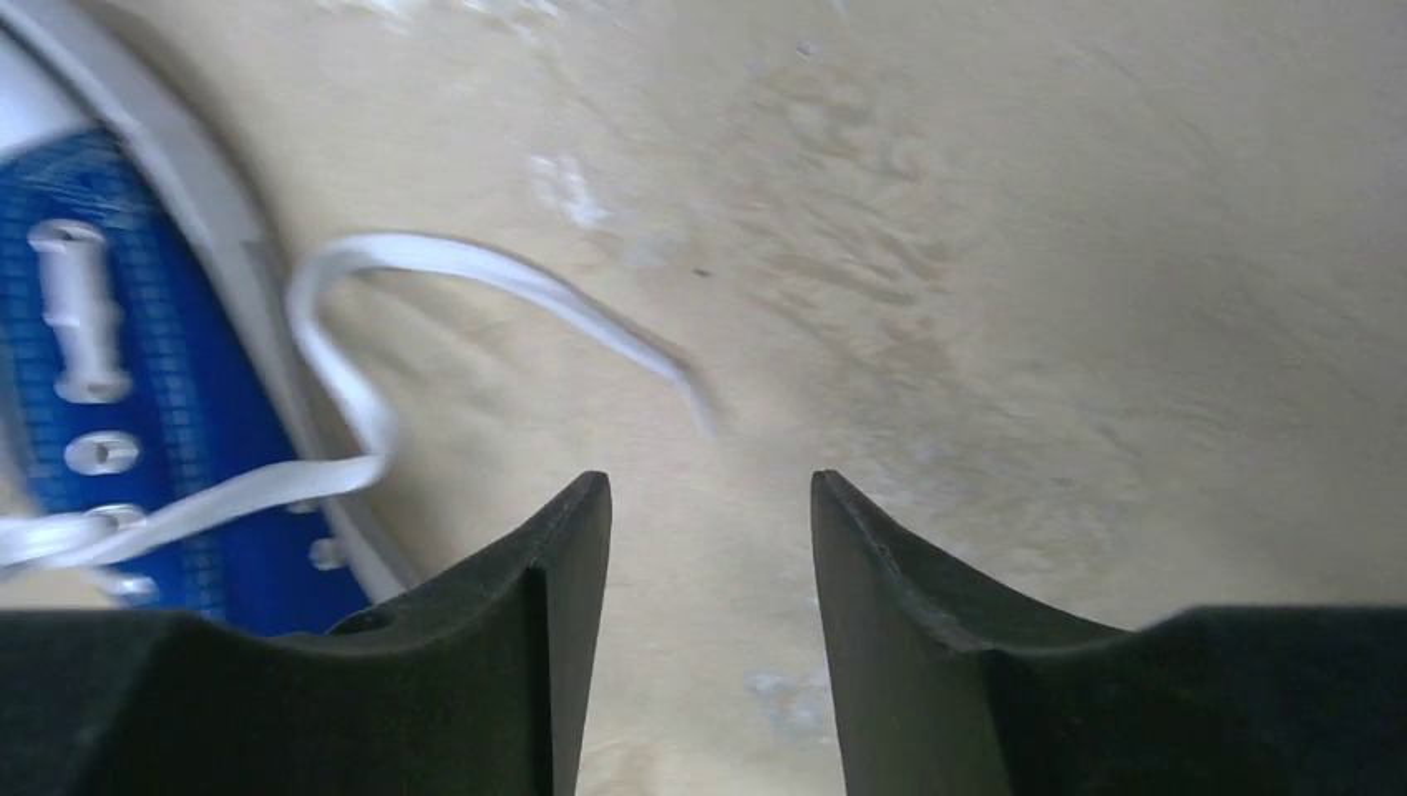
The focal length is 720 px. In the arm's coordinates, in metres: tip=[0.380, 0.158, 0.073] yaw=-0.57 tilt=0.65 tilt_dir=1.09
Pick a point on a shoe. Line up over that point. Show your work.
Shoe: pixel (158, 430)
Where the gripper would land: (725, 409)
Error right in the image ~ -0.134 m
Error up in the image ~ 0.004 m
Image right, in the arm's axes = (cos(yaw), sin(yaw)) = (cos(-0.57), sin(-0.57)) = (0.842, -0.540)
Image up, in the arm's axes = (-sin(yaw), cos(yaw)) = (0.540, 0.842)
Move = error right * image right + error up * image up = -0.134 * (0.842, -0.540) + 0.004 * (0.540, 0.842) = (-0.111, 0.076) m
New position = tip + move = (0.380, 0.158) + (-0.111, 0.076) = (0.269, 0.234) m
Distance to move = sqrt((-0.111)**2 + 0.076**2) = 0.135 m
Lined up before the move (within 0.02 m)? 0.135 >= 0.02, so no
